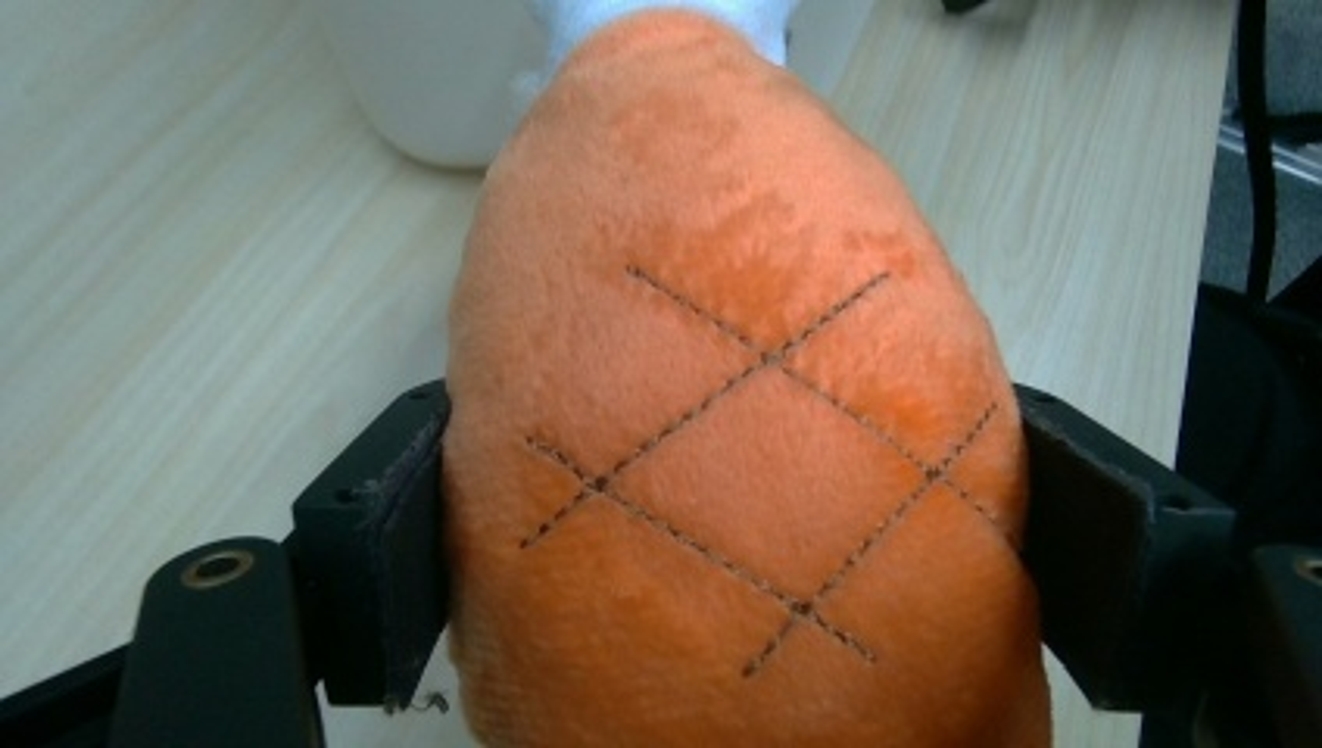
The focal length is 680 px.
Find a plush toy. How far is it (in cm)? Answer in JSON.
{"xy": [737, 478], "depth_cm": 6.7}
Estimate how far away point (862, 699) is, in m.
0.066
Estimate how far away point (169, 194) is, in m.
0.232
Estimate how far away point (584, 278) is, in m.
0.072
